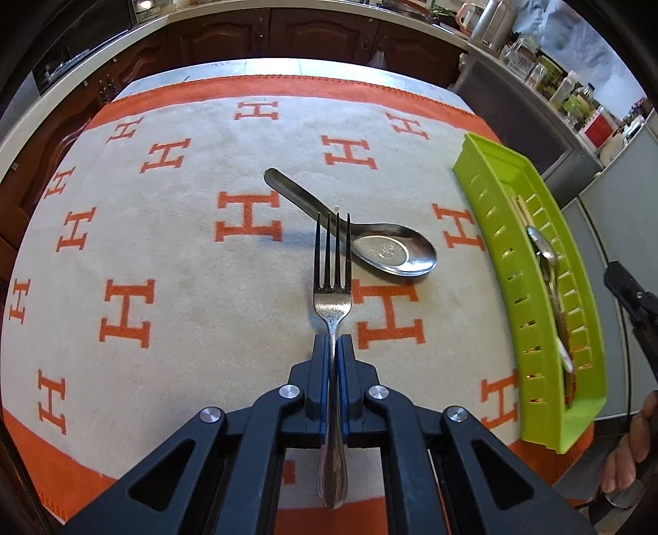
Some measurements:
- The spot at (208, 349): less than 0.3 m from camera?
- yes
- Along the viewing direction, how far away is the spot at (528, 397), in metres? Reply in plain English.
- Seen from the camera, the spot at (528, 397) lies at a depth of 0.135 m.
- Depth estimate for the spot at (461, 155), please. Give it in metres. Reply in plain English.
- The distance from the camera to the spot at (461, 155) is 0.212 m.
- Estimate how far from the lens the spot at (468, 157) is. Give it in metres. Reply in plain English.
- The distance between the lens and the spot at (468, 157) is 0.202 m.
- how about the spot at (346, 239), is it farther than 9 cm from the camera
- yes
